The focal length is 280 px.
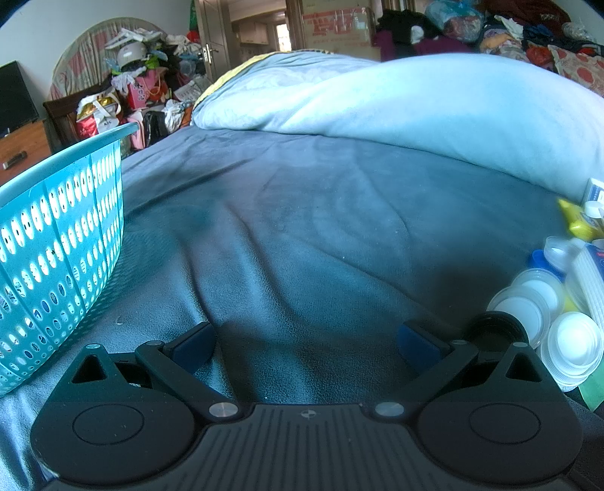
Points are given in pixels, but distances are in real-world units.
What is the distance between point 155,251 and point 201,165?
0.826ft

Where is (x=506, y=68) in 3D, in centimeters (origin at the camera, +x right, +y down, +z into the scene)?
(31.6, -30.9, 29.0)

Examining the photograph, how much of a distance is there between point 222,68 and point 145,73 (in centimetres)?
87.2

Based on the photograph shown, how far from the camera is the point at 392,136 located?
16.27 inches

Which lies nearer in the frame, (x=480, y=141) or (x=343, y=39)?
(x=480, y=141)

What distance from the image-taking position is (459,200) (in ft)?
0.86

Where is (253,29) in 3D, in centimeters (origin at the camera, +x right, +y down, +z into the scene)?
(-57.8, -233.0, 210.9)

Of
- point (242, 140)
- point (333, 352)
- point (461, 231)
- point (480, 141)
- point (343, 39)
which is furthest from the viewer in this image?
point (343, 39)

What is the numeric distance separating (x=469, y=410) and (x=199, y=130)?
0.90 metres

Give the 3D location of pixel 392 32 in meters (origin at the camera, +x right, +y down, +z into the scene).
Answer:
(0.455, -1.265, 1.143)

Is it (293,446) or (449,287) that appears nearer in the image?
(293,446)

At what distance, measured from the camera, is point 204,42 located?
171.8 centimetres

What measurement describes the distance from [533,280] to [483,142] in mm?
282

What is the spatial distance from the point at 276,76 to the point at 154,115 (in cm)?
111.7

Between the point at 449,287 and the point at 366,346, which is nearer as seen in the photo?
the point at 366,346

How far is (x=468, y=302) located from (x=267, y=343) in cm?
12.3

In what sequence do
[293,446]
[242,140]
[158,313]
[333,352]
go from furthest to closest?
[242,140], [158,313], [333,352], [293,446]

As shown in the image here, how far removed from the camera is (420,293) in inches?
6.54

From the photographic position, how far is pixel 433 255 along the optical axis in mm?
195

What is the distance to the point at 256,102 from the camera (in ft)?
1.92

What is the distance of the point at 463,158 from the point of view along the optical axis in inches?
14.03

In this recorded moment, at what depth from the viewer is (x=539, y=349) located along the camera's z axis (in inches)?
4.49

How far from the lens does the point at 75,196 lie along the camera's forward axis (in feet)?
0.41
